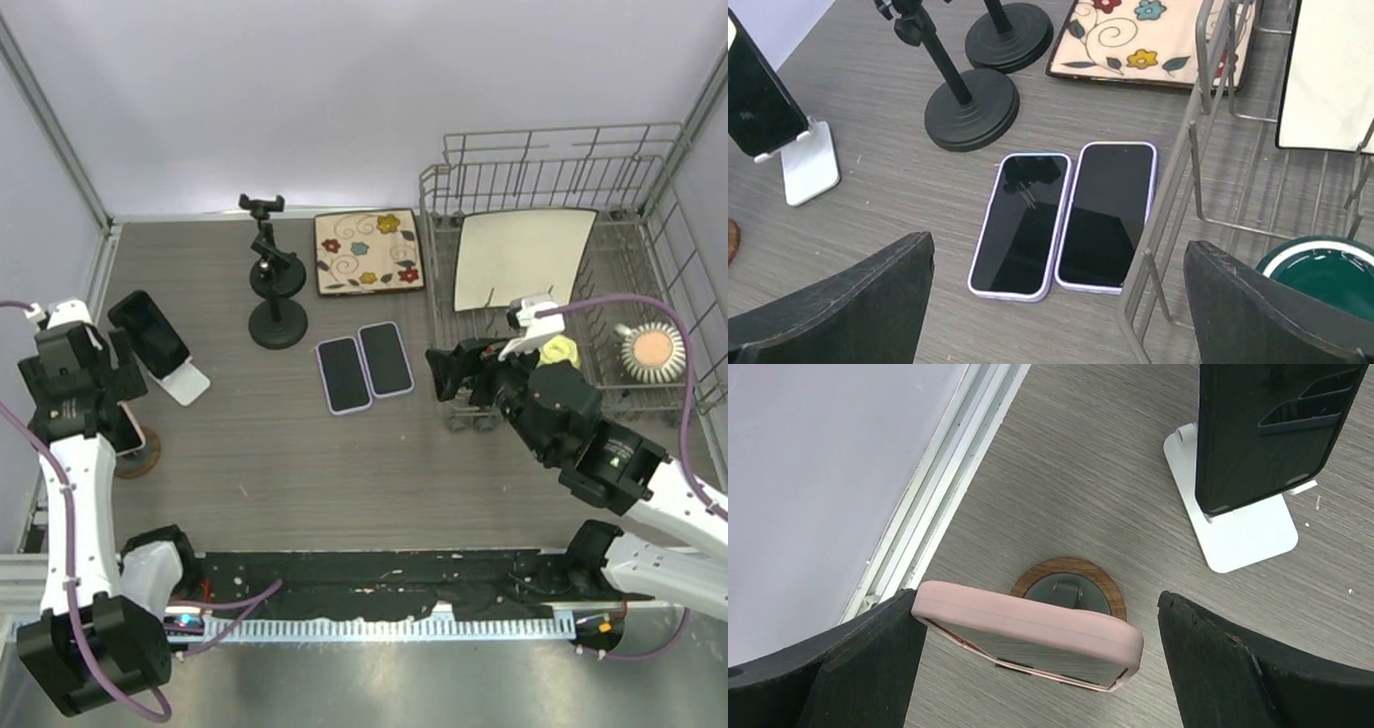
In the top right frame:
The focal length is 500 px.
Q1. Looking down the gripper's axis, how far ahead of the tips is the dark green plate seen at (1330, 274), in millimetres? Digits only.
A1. 53

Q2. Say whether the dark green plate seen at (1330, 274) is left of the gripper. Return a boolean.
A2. False

